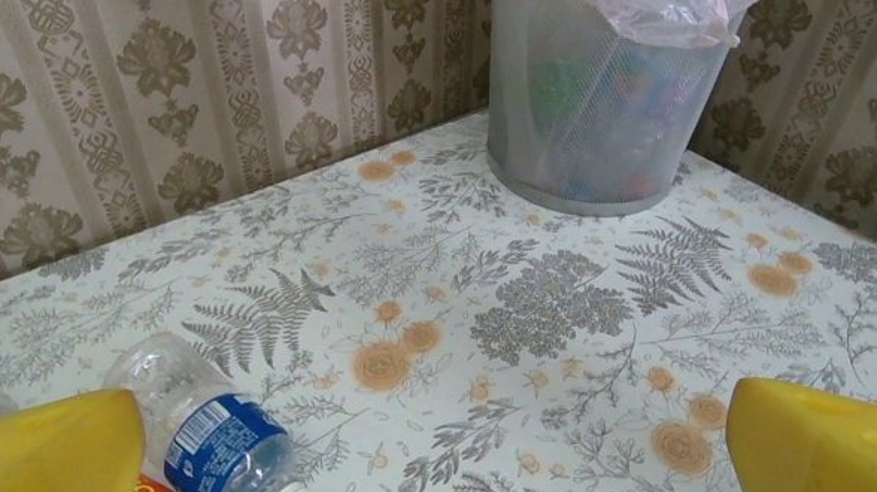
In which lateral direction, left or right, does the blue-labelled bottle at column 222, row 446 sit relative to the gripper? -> left
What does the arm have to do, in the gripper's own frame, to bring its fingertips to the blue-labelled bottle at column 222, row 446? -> left 115 mm, then down 198 mm, then forward 165 mm
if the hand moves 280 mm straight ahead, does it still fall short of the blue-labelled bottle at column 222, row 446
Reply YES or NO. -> NO
